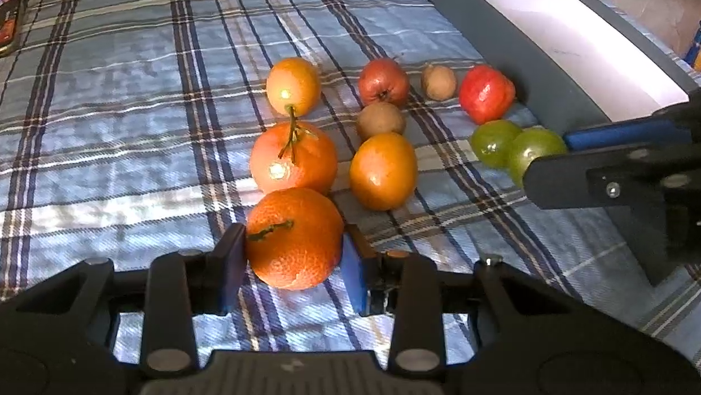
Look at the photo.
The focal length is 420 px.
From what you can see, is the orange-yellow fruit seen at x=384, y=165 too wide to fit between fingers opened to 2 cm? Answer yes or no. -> yes
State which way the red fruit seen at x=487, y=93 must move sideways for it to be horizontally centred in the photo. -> left
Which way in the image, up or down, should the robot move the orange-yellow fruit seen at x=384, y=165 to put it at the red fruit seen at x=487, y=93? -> up
